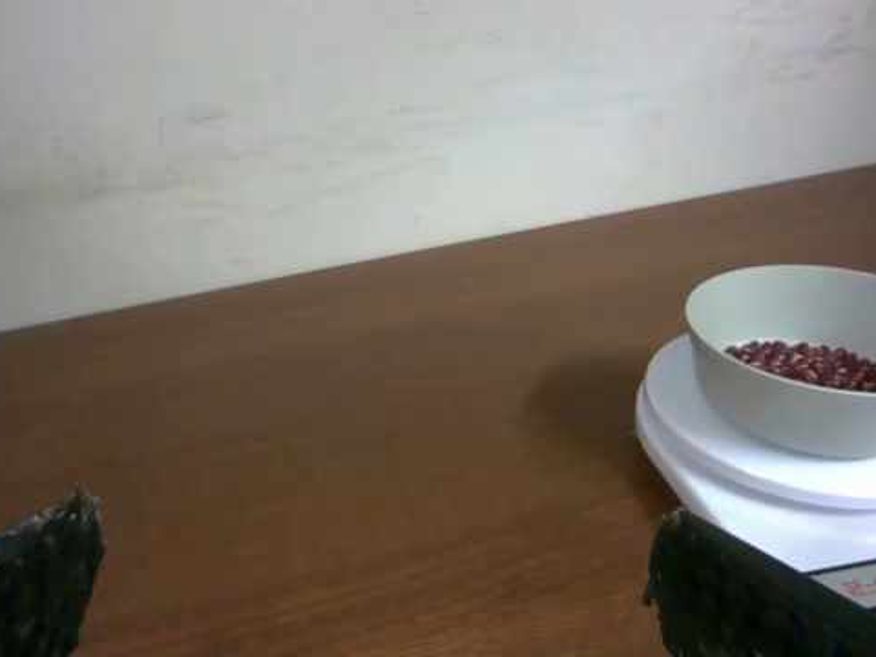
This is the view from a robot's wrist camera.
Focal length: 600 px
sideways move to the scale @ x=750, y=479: Right: 16.7 centimeters
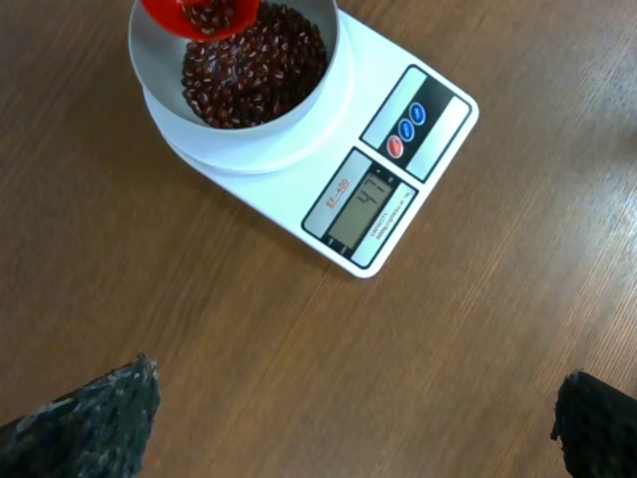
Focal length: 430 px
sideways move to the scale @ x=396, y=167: Right: 2.2 centimeters
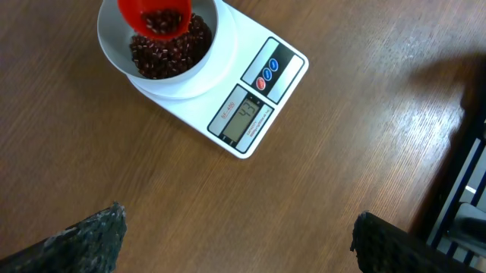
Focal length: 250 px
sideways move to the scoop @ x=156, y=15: Left: 7.7 centimeters
